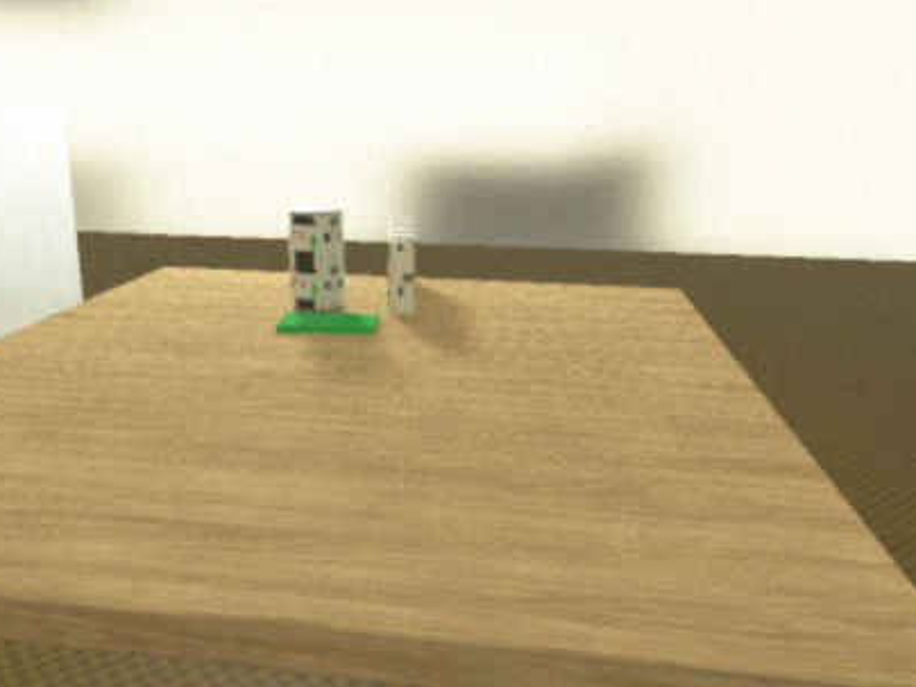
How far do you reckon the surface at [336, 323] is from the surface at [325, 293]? Around 84 millimetres.
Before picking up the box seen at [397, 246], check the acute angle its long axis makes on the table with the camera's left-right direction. Around 86 deg.
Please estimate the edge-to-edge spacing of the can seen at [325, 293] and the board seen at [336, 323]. Around 29 millimetres.
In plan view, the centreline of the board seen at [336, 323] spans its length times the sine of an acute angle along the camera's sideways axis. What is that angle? Around 89 deg.
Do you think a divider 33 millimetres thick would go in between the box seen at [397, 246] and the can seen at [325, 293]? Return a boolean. True
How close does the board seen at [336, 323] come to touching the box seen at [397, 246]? Around 40 millimetres.
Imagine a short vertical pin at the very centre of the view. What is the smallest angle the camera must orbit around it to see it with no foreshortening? Around 16 deg.
